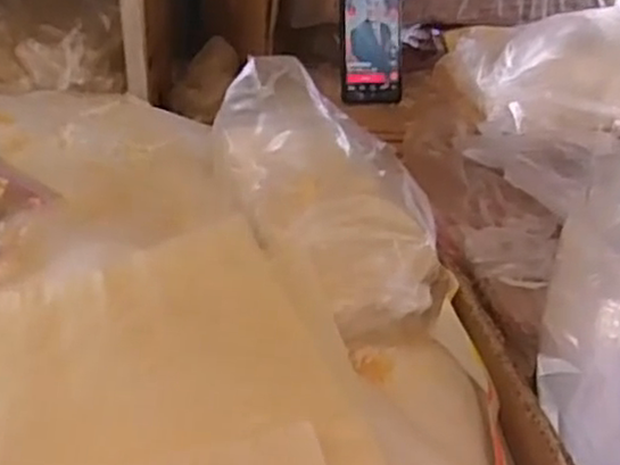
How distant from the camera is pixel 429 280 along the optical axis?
0.647m

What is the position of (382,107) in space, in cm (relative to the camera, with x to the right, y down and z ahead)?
(8.9, -15.3, 93.5)

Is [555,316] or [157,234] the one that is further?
[157,234]

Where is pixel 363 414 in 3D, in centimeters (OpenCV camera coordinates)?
(4.2, 14.6, 58.0)

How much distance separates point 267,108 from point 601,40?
0.410 meters

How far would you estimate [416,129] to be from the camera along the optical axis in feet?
2.907

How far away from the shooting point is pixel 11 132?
0.890 meters

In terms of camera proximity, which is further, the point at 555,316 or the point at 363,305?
the point at 363,305

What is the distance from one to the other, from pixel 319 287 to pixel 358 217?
7.8 centimetres

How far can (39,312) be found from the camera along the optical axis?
0.655 m

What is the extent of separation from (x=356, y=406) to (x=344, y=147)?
28.6 cm

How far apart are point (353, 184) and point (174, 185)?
208 millimetres

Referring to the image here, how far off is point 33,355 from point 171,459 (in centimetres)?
16.8

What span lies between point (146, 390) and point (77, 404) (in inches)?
2.19

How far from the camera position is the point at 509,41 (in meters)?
0.897

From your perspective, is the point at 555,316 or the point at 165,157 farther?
the point at 165,157

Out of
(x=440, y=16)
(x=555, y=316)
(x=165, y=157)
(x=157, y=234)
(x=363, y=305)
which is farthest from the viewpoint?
(x=440, y=16)

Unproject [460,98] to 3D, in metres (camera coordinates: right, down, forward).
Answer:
(0.173, -0.153, 0.876)

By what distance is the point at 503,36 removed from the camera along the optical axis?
910 mm

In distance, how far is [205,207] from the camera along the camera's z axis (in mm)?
766

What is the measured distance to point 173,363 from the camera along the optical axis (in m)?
0.626

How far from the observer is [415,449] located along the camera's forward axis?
56.3 cm

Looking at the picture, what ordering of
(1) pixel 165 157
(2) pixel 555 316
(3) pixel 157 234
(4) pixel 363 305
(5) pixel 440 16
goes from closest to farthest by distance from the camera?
1. (2) pixel 555 316
2. (4) pixel 363 305
3. (3) pixel 157 234
4. (1) pixel 165 157
5. (5) pixel 440 16
